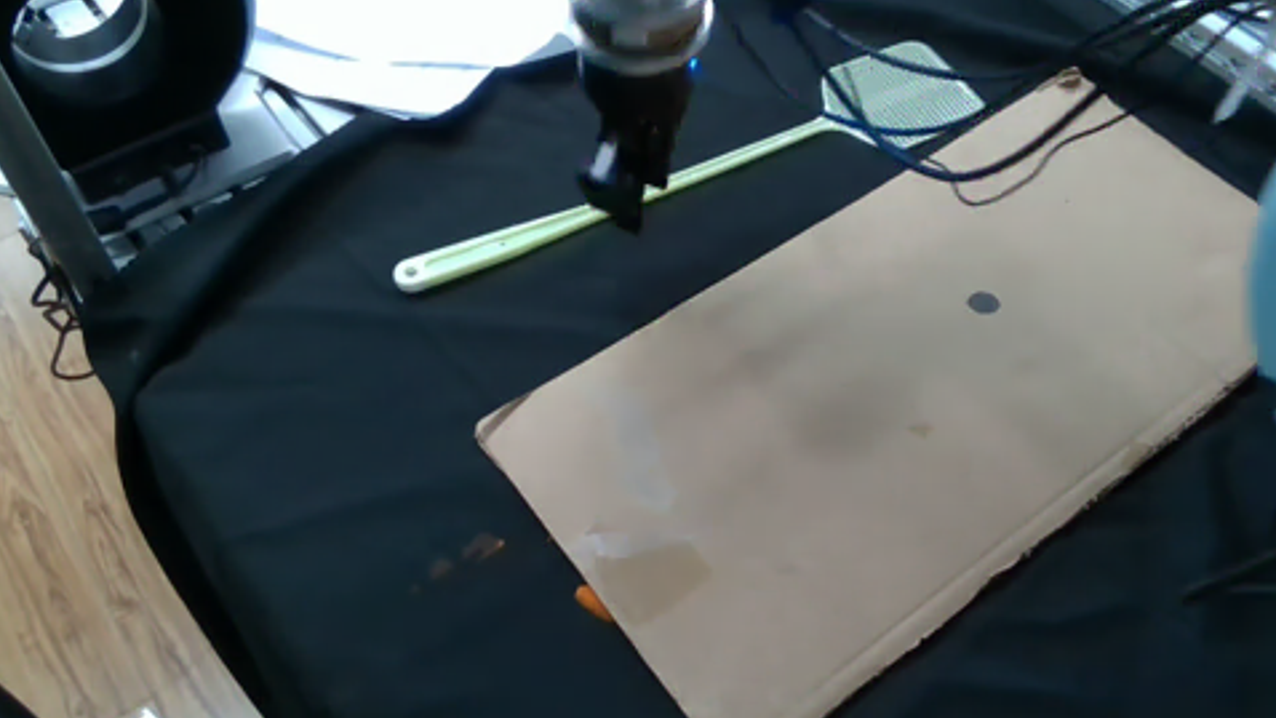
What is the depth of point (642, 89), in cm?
73.9
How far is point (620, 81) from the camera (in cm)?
73.5
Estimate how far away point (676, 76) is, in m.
0.744
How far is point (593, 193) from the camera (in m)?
0.789
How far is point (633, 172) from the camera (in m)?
0.812
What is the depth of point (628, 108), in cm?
75.1
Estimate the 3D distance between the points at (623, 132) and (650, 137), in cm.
2.7
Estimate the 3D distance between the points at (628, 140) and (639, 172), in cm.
4.1
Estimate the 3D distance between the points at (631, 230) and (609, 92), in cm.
13.7
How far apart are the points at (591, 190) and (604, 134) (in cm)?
3.7
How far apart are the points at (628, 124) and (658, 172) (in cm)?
11.7
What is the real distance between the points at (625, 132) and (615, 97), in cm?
2.8
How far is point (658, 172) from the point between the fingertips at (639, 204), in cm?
2.6
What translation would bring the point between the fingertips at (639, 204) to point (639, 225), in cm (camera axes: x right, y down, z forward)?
0.2, 1.7, -2.5
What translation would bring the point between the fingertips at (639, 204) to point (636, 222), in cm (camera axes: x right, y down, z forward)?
0.0, 1.5, -2.7
